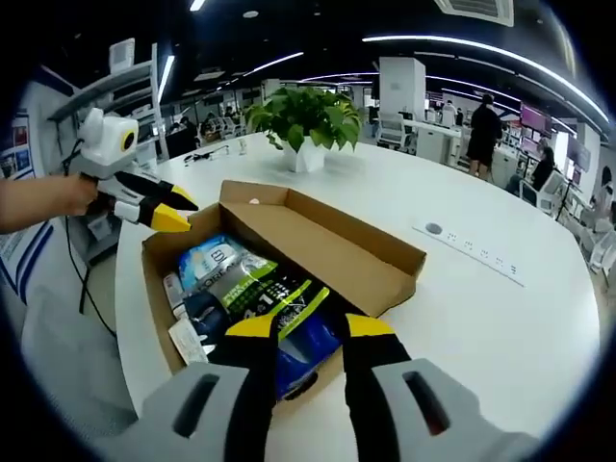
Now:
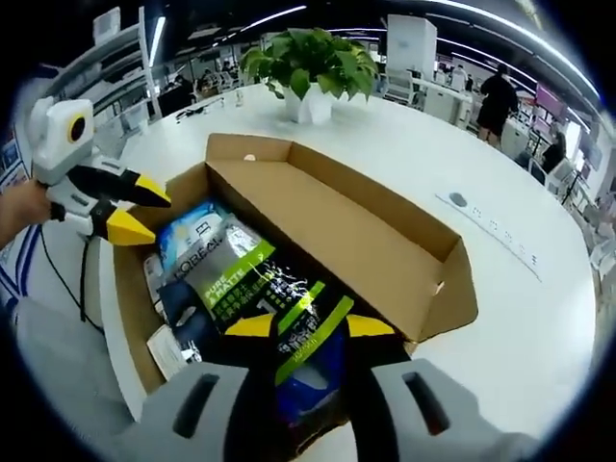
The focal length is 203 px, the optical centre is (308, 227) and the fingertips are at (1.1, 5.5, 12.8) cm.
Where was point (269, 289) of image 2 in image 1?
[270, 288]
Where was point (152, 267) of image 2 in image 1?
[171, 282]
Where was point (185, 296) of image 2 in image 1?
[206, 301]
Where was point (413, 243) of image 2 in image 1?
[386, 263]
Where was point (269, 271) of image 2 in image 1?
[271, 279]
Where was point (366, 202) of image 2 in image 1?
[348, 235]
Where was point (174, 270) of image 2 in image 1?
[198, 286]
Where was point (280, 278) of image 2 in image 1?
[278, 282]
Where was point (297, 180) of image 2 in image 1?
[294, 219]
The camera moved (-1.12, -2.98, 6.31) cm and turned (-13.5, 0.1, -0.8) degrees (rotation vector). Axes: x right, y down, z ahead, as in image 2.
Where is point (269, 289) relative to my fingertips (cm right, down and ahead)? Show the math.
In image 1: (270, 288)
Lens distortion: small
Corrected for the turn = (270, 288) rotated by (13.5, -0.1, 0.8) degrees = (271, 238)
Parallax in y = 238 - 289 = -51 px
Pixels from centre = 238 - 227 = 11 px
Depth = (focal length * move down - pixels from centre * move ahead) / parallax = (203 * (-2.98) - 11 * 6.31) / (-51) = (-604.94 - 69.41) / (-51) = -674.35 / (-51) = 13.2 cm
Right of the camera: about -2.6 cm
Down from the camera: about 4.2 cm
From the fingertips = (right, down, depth) - fingertips = (-2.6, 4.2, 13.2) - (1.1, 5.5, 12.8) = (-3.7, -1.3, 0.4) cm
Between the fingers? maybe
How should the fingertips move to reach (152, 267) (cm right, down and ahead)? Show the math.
In image 1: (171, 282)
Lens distortion: too large to triangulate
Depth by eye: about 19.4 cm
Right of the camera: about -19.4 cm
Down from the camera: about 4.9 cm
From the fingertips = (right, down, depth) - fingertips = (-19.4, 4.9, 19.4) - (1.1, 5.5, 12.8) = (-20.5, -0.6, 6.6) cm
Between the fingers? no
